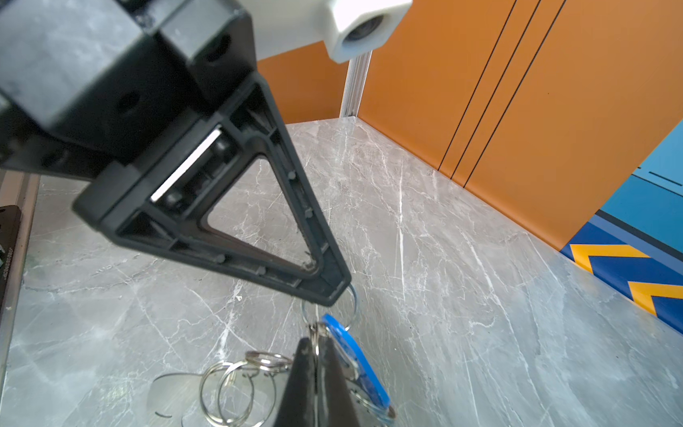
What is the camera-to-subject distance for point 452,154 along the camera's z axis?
2.163 feet

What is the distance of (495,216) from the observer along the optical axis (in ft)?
1.833

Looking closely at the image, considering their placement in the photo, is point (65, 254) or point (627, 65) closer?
point (65, 254)

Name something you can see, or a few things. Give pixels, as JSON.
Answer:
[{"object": "split ring", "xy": [350, 301]}]

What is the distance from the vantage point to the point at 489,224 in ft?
1.757

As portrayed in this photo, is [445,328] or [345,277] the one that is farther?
[445,328]

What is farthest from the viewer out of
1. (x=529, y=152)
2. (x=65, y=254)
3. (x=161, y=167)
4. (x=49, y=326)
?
(x=529, y=152)

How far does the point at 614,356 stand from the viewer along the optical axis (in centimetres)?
37.6

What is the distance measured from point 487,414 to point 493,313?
12.4 cm

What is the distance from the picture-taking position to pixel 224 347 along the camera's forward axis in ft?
0.885

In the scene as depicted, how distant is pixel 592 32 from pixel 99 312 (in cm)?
74.4

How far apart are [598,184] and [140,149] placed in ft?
2.062

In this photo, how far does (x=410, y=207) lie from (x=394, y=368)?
0.284 m

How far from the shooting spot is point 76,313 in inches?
10.10

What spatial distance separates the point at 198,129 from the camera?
76 millimetres

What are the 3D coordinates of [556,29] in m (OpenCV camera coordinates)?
(0.350, -0.285, 0.464)

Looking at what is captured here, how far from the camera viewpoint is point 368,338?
314 mm

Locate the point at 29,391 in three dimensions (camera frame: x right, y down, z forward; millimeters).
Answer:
(-259, 139, 208)
